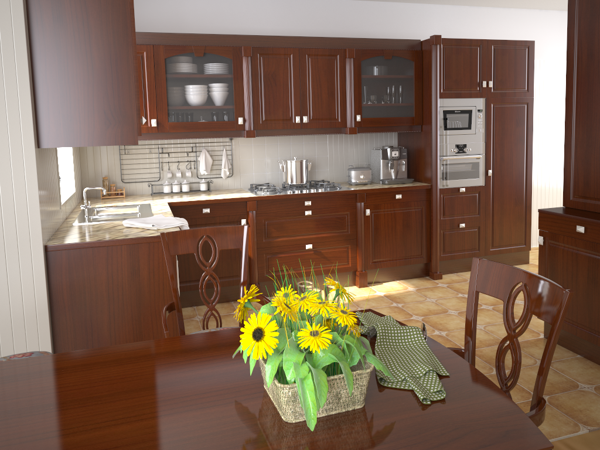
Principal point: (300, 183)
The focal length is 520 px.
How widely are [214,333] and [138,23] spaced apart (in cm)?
335

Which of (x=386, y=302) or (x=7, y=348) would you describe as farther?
(x=386, y=302)

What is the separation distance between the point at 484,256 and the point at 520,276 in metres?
3.55

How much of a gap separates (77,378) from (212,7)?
11.9 ft

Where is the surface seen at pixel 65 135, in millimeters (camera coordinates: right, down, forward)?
(-1076, -220, 2380)

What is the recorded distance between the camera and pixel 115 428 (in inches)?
38.7

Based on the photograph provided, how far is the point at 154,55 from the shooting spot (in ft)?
12.3

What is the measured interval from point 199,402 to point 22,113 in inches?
67.0

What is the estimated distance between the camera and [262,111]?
403 centimetres

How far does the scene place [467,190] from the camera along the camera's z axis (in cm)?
451

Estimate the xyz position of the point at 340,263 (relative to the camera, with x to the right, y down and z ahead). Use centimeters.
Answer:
(33, 65, 421)

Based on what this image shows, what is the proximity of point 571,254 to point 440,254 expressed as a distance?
1677 millimetres

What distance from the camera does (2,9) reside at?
2.15m

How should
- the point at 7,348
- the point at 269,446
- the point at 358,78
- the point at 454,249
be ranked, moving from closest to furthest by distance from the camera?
1. the point at 269,446
2. the point at 7,348
3. the point at 358,78
4. the point at 454,249

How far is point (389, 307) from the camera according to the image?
377cm

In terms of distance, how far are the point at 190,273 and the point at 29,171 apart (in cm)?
178

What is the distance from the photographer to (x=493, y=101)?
14.8 feet

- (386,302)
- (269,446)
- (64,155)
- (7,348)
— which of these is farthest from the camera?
(386,302)

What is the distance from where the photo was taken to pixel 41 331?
233cm

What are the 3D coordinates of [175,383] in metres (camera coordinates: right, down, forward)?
(-0.28, 0.44, 1.15)

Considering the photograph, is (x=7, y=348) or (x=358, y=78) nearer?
(x=7, y=348)

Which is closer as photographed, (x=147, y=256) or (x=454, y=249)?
(x=147, y=256)

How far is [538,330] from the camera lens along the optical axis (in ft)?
10.7
